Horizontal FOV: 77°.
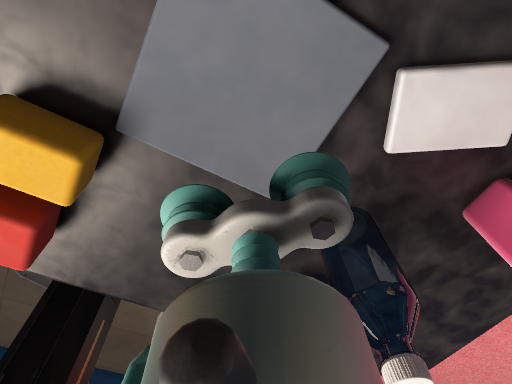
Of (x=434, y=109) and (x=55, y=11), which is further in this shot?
(x=434, y=109)

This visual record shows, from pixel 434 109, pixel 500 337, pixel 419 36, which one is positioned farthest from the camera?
pixel 500 337

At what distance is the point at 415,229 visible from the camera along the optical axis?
1.256ft

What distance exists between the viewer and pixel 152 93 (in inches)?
10.88

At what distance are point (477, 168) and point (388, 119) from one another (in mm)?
125

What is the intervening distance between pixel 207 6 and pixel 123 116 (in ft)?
0.388

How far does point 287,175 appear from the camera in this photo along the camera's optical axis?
0.123 meters

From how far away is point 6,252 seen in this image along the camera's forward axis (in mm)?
302

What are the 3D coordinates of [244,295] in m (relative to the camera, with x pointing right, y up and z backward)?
(-0.002, -0.020, -0.062)

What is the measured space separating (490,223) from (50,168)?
417 millimetres

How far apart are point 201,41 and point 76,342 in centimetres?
79.8

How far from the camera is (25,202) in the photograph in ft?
0.990

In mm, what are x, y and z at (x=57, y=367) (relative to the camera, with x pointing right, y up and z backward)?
(-439, -388, -706)

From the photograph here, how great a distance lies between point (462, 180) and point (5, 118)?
43.4 centimetres

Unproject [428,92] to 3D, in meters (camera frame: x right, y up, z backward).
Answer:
(0.151, 0.087, -0.280)

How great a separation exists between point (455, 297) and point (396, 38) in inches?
14.72

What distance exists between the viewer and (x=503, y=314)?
47.9 centimetres

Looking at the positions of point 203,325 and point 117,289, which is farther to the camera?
point 117,289

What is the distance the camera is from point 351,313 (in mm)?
69

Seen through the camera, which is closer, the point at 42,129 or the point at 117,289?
the point at 42,129

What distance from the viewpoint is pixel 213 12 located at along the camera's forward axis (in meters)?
0.245

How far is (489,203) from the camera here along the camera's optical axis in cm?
33.7

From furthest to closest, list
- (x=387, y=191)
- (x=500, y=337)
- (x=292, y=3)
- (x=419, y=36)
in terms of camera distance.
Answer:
(x=500, y=337)
(x=387, y=191)
(x=419, y=36)
(x=292, y=3)
